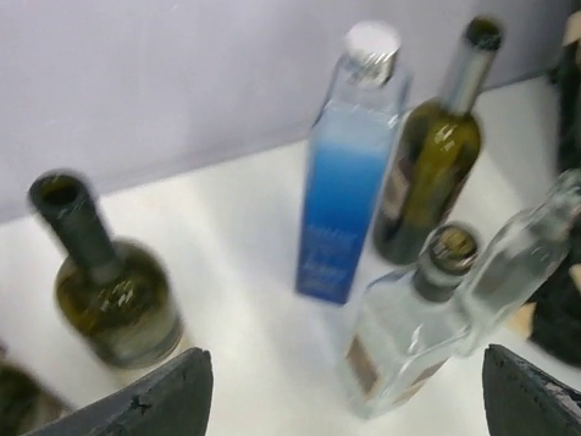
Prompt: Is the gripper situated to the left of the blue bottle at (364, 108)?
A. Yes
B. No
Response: A

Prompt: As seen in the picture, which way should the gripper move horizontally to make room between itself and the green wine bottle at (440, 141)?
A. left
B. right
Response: A

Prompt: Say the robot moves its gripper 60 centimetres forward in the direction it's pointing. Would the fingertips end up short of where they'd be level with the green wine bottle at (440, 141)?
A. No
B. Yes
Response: A

